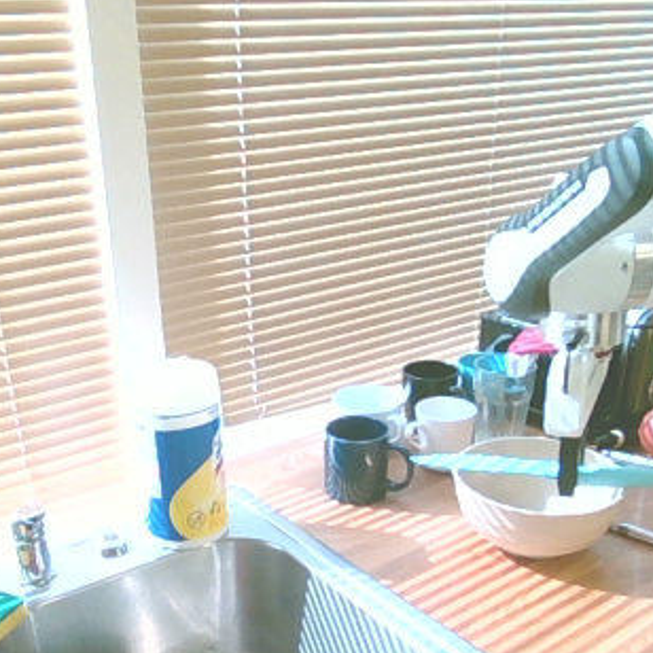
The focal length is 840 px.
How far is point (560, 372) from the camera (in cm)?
82.1
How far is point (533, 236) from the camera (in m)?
0.713
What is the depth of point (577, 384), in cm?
82.4
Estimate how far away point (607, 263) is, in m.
0.739
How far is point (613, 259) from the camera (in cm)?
73.8
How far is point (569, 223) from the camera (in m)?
0.661
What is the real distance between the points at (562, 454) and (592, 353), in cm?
12.3
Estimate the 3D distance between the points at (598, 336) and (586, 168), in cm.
26.6
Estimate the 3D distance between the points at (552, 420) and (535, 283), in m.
0.174
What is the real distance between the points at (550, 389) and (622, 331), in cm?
10.6
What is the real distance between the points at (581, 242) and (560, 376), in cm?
19.9
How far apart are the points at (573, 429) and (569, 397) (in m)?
0.033
